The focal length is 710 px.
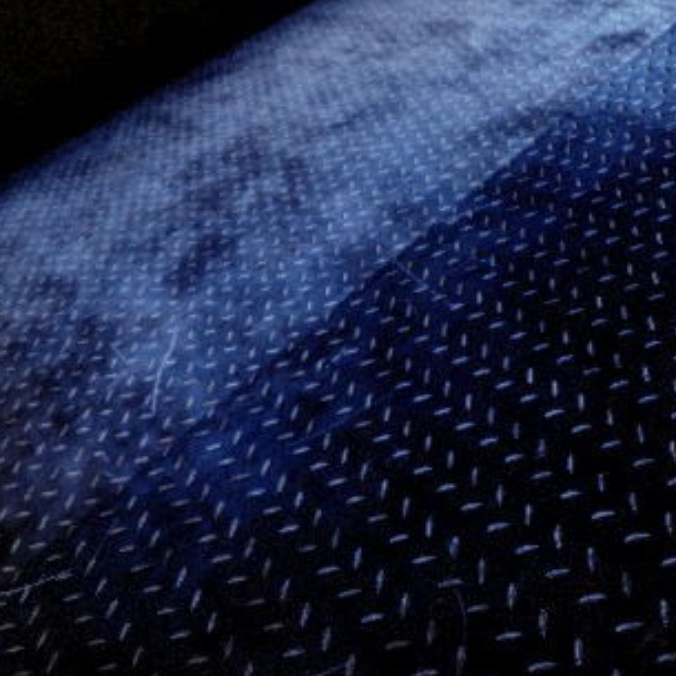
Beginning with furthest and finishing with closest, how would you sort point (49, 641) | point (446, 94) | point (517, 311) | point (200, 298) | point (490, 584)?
point (446, 94) → point (200, 298) → point (517, 311) → point (49, 641) → point (490, 584)

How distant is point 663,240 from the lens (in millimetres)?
1622

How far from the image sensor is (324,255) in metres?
2.10

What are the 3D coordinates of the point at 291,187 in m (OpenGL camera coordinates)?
(-0.16, 0.55, -2.49)

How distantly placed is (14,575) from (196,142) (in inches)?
77.6

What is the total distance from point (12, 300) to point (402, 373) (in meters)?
1.62

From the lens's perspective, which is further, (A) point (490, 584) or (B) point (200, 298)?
(B) point (200, 298)

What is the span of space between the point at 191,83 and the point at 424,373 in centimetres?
279

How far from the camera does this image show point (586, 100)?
2.19 meters

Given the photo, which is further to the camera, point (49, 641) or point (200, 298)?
point (200, 298)

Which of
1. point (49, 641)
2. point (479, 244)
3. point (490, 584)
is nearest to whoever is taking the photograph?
point (490, 584)

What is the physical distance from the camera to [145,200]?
2.84 metres

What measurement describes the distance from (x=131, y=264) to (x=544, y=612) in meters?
1.80

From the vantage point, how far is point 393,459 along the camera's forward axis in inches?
58.8

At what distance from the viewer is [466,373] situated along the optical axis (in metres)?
1.57

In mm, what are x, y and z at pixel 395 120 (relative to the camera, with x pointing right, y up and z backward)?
(223, 829, -2576)

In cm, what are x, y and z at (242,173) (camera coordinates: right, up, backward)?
(-36, 65, -271)

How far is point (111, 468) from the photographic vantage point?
179 cm

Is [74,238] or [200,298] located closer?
[200,298]

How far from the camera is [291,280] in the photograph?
6.80 feet

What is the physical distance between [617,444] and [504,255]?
63 cm

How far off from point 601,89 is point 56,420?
1.93 metres

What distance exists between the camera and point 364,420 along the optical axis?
1.59 m
